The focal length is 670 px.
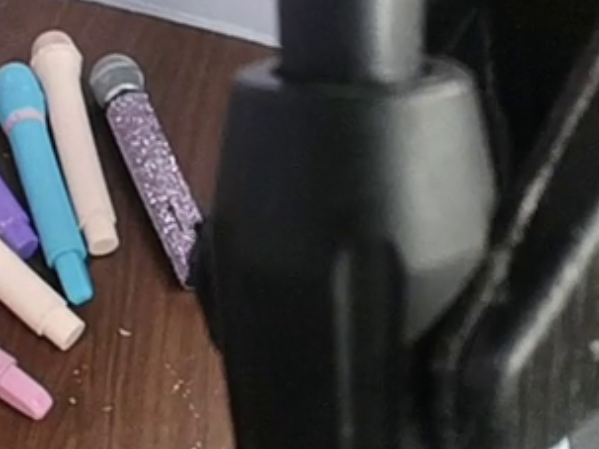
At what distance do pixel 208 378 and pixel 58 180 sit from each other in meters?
0.194

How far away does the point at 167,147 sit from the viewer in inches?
21.70

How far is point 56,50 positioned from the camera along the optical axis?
571mm

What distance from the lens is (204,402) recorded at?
46.2 cm

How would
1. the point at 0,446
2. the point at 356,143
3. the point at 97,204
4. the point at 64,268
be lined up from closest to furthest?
the point at 356,143 < the point at 0,446 < the point at 64,268 < the point at 97,204

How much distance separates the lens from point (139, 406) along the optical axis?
445 millimetres

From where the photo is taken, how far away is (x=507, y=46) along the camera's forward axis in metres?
0.094

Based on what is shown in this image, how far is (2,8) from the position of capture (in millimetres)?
647

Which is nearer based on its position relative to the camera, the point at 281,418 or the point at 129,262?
the point at 281,418

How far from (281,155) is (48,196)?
0.482m

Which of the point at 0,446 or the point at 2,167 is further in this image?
the point at 2,167

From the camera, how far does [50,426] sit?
16.36 inches

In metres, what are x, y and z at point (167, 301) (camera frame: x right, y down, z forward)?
(-0.102, 0.059, 0.503)

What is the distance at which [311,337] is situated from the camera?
5.3 cm

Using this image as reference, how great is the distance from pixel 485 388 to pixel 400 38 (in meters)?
0.029

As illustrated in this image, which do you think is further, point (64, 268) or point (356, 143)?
point (64, 268)

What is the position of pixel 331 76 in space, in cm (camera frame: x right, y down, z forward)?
(0.2, -1.1, 5.1)

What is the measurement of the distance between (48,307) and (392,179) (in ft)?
1.431

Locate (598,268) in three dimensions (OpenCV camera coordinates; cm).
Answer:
(2.6, 0.4, 5.5)

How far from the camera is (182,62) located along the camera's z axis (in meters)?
0.677

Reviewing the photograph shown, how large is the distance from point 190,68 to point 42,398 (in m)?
0.388

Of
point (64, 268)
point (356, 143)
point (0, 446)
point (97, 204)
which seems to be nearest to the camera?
point (356, 143)
